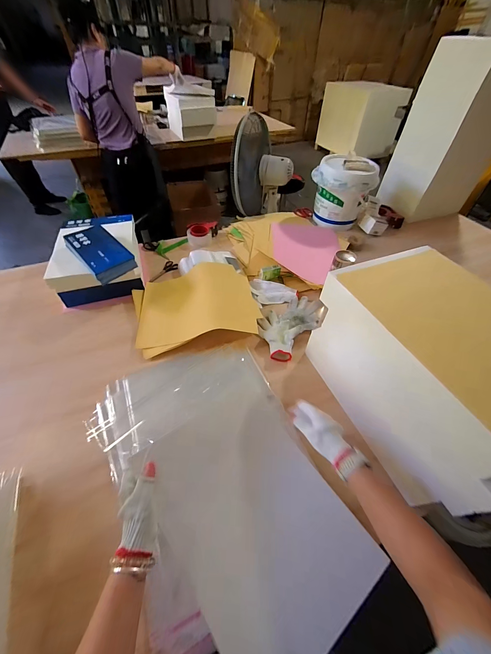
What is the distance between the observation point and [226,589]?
0.453 m

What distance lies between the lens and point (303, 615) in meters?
0.426

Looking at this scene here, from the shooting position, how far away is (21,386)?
28.66 inches

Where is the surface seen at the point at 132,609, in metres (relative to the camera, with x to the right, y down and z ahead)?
(-0.157, 0.391, 0.356)

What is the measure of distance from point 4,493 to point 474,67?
1.850 meters

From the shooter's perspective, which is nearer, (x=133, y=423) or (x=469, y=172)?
(x=133, y=423)

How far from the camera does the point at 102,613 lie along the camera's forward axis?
0.337m

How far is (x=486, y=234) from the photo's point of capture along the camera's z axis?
121.1cm

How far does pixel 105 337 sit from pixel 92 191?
5.848 feet

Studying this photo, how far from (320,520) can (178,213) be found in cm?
221.8

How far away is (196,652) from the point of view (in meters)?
0.397

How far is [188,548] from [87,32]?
2.275 m

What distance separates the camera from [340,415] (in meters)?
0.643

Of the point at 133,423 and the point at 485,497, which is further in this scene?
the point at 133,423

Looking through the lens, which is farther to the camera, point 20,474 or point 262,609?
point 20,474

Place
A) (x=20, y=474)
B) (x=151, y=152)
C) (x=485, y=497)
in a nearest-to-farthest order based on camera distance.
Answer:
(x=485, y=497) → (x=20, y=474) → (x=151, y=152)

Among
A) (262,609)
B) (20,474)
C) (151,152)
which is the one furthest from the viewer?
(151,152)

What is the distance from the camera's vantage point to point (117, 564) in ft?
1.199

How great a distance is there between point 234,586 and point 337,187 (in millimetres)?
1286

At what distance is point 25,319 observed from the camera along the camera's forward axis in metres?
0.792

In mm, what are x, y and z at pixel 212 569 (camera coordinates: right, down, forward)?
(-59, 440, 466)

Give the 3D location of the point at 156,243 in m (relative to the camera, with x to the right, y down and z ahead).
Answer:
(-0.376, -0.352, 1.083)

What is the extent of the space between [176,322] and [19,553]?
1.853 feet
